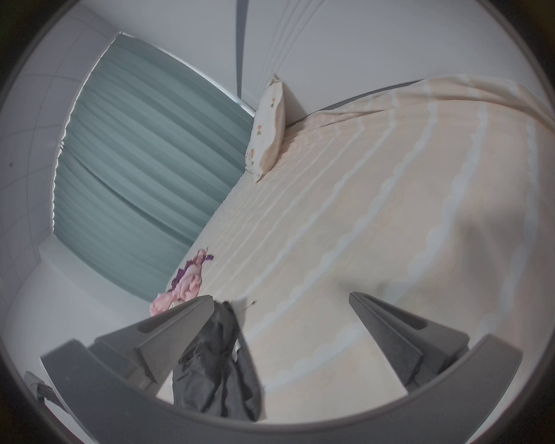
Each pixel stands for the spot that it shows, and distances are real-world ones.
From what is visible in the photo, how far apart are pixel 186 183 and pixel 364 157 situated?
167.1 cm

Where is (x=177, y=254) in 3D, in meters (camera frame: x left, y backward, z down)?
(1.278, -1.670, 0.408)

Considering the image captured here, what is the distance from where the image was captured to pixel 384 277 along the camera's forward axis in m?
0.109

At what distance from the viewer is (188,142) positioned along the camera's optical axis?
4.119ft

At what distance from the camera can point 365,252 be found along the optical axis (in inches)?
5.38

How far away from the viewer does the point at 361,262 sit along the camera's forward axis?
0.134 metres

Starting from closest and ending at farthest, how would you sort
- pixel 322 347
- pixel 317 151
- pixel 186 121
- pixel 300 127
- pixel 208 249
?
pixel 322 347 → pixel 317 151 → pixel 300 127 → pixel 208 249 → pixel 186 121

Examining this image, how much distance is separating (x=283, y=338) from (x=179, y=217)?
5.986 ft

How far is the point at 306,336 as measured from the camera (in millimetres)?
130

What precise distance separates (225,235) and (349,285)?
51.2 cm

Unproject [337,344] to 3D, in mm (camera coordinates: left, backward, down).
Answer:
(-53, -104, 107)

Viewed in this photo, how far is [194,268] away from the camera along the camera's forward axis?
0.561 m

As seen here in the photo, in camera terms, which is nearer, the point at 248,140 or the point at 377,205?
the point at 377,205

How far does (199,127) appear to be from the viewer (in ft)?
4.007

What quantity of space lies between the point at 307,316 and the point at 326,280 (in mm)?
44

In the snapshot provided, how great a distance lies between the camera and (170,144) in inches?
47.37

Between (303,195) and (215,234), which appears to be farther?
(215,234)

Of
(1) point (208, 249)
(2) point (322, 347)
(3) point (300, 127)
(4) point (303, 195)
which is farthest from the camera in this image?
(1) point (208, 249)

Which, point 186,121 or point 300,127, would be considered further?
point 186,121

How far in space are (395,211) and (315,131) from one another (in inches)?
16.37

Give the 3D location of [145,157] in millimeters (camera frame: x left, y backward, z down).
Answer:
(1377, -1168, -681)

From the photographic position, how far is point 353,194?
0.191 metres

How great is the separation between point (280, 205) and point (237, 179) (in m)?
1.361
